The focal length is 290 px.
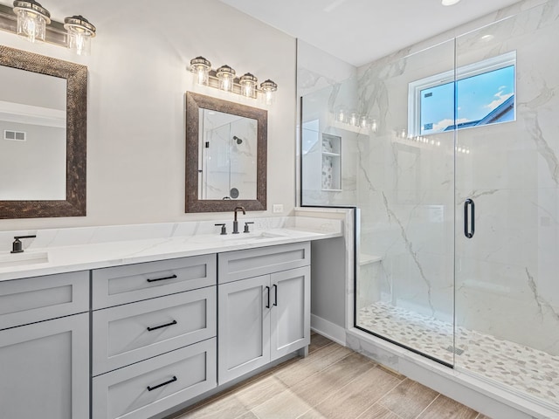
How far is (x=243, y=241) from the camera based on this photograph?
190 centimetres

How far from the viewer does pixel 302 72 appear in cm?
290

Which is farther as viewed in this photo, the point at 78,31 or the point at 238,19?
the point at 238,19

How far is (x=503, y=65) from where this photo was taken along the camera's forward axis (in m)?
2.29

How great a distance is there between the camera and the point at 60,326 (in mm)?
1204

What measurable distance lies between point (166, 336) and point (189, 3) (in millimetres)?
2241

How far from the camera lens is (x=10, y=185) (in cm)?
154

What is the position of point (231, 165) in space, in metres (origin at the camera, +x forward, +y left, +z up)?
(2.38, 0.39, 0.36)

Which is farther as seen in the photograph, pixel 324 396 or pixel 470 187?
pixel 470 187

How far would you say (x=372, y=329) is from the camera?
2326 mm

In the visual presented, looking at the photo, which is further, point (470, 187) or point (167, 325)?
point (470, 187)

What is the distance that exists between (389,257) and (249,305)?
1537 millimetres

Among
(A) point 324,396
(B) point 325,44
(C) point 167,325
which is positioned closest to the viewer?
(C) point 167,325

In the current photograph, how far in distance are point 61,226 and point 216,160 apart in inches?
42.4

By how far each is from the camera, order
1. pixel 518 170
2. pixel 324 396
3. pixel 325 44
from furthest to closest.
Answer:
pixel 325 44, pixel 518 170, pixel 324 396

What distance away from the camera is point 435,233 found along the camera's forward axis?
8.28 feet

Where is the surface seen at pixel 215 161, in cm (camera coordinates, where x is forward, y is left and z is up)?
(228, 50, 37)

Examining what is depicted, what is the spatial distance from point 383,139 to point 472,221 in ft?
3.96

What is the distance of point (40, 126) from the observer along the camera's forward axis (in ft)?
5.32

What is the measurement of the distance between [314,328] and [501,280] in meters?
1.53

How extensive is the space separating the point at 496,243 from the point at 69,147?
300cm

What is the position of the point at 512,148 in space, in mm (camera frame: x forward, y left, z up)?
(2184, -1726, 450)

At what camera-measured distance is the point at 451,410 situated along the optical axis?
1660mm
